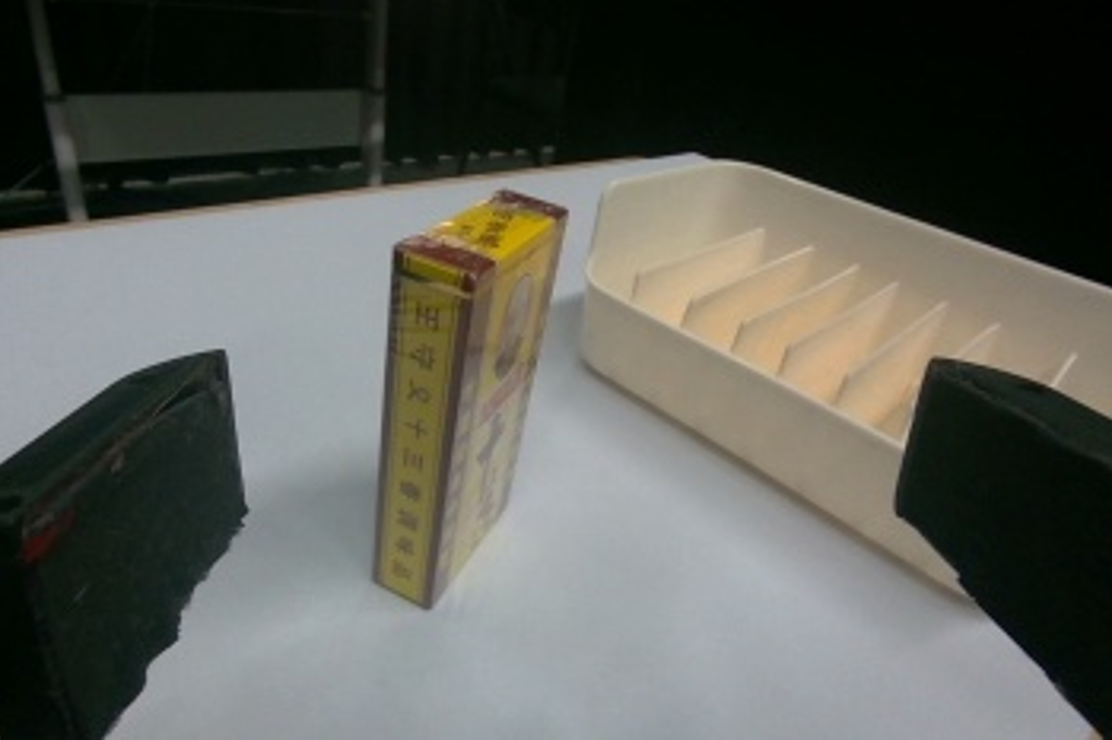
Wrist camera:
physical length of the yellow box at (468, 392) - 0.13 m.
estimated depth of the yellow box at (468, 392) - 0.18 m.
